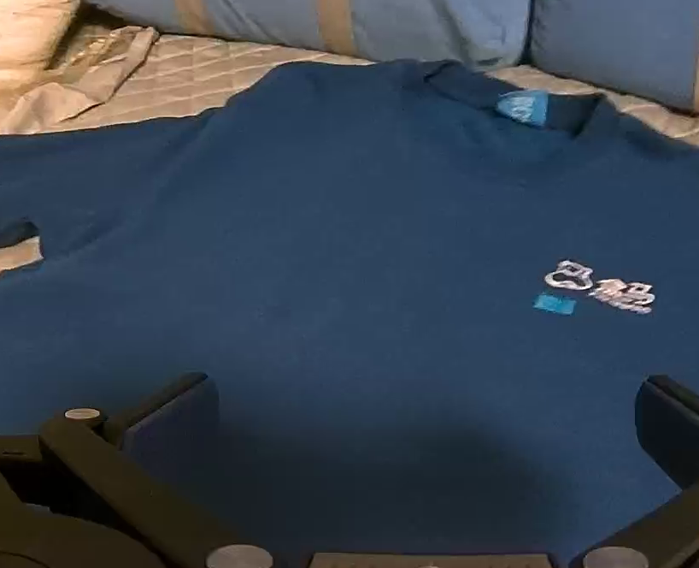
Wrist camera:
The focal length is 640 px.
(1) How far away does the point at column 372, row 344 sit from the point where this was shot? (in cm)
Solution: 33.3 cm
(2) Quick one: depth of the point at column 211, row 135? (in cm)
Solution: 51.1 cm
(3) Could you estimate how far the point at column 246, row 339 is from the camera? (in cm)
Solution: 34.6 cm
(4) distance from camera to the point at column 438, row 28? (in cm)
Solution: 56.7 cm
